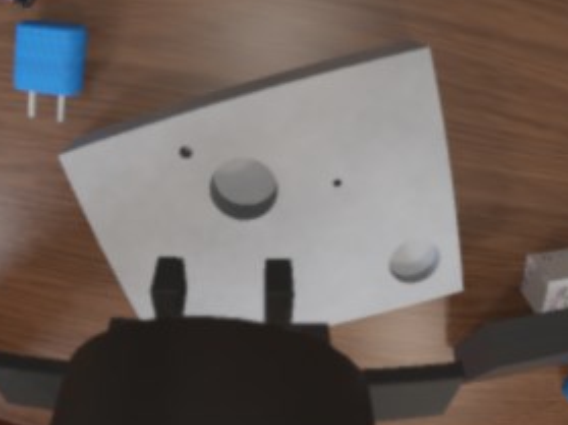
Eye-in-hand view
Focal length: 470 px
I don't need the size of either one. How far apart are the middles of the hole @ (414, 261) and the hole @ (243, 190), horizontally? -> Approx. 10 cm
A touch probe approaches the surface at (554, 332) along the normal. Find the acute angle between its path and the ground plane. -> Approx. 35 degrees
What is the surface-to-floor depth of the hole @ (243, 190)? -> Approx. 2 cm
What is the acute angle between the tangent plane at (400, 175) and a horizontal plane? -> Approx. 0 degrees
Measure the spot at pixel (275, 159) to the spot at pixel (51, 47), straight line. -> Approx. 13 cm
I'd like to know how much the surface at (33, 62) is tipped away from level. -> Approx. 1 degree
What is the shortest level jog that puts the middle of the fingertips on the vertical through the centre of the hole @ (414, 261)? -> Approx. 11 cm
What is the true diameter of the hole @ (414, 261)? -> Approx. 3 cm
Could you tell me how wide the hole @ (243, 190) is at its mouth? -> Approx. 4 cm
